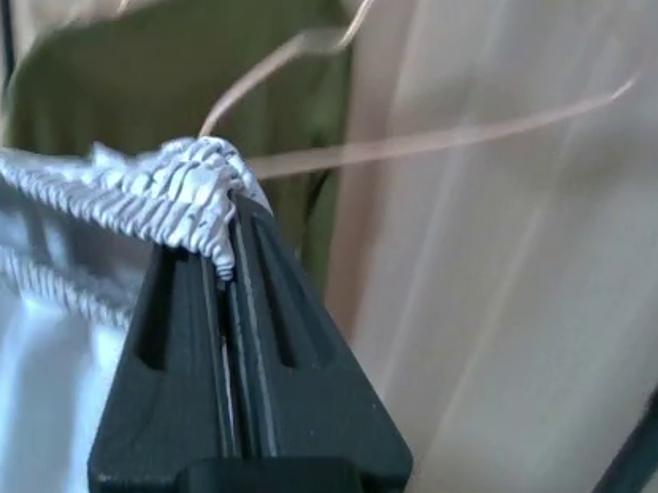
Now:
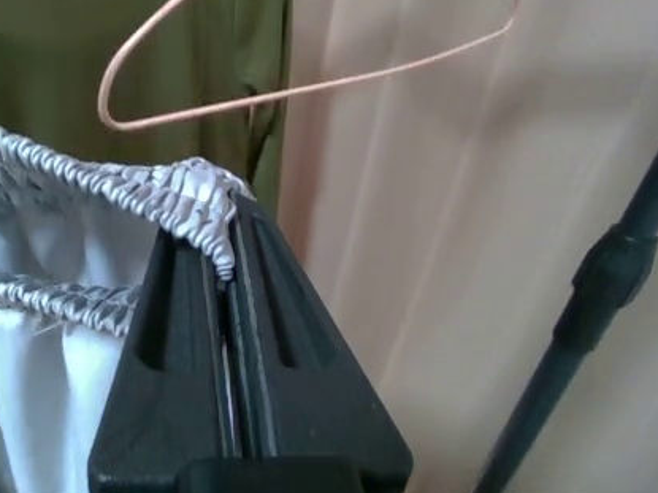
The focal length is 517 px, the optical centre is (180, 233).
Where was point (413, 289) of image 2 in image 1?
[481, 342]
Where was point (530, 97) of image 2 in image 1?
[618, 156]
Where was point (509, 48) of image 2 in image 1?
[597, 106]
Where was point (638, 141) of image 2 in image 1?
out of view
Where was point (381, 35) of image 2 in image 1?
[460, 88]
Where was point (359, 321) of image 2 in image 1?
[421, 370]
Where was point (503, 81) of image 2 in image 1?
[589, 139]
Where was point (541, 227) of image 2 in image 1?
[626, 289]
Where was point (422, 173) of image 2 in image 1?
[497, 226]
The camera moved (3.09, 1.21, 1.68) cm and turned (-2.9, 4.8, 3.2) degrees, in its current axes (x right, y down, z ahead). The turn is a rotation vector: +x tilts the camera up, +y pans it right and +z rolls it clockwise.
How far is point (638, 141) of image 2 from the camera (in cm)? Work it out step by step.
In image 1: out of view, so can't triangulate
Depth by eye: about 49.9 cm
